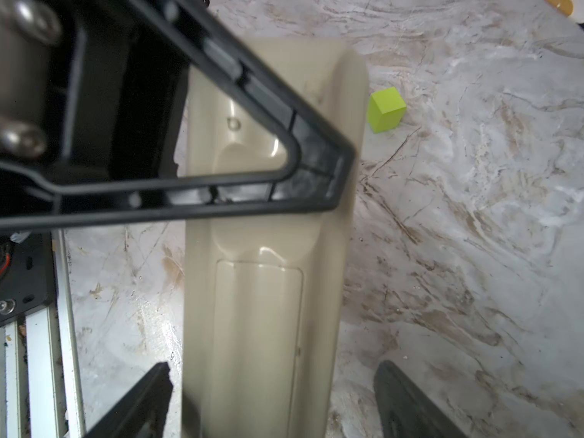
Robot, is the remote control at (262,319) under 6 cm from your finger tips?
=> Yep.
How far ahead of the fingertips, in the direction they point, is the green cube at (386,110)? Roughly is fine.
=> Looks like 24 cm.
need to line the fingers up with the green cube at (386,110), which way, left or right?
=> Easy: right.
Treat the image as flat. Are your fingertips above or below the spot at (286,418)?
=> The fingertips appear above the spot at (286,418) in the image.
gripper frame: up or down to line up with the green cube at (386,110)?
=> You'd move up.
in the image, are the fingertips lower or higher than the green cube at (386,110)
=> In the image, the fingertips appear lower than the green cube at (386,110).
